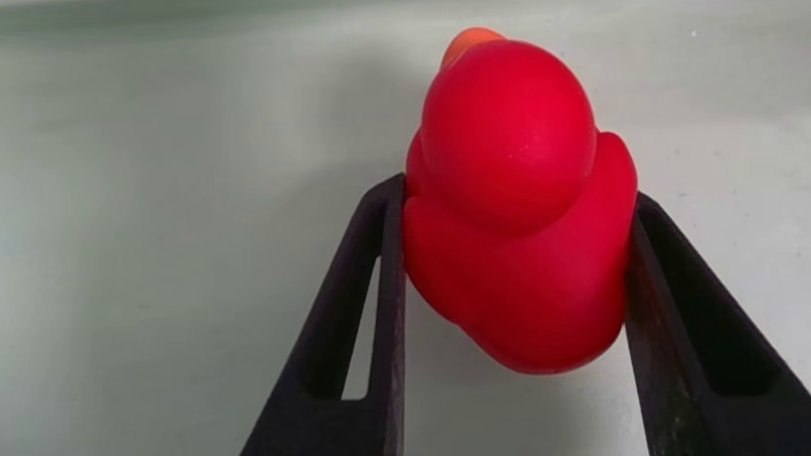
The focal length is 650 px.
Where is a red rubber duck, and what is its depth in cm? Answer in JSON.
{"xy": [520, 178], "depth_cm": 11.0}
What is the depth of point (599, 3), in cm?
16.5
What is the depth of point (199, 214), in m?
0.151
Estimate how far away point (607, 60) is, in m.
0.163
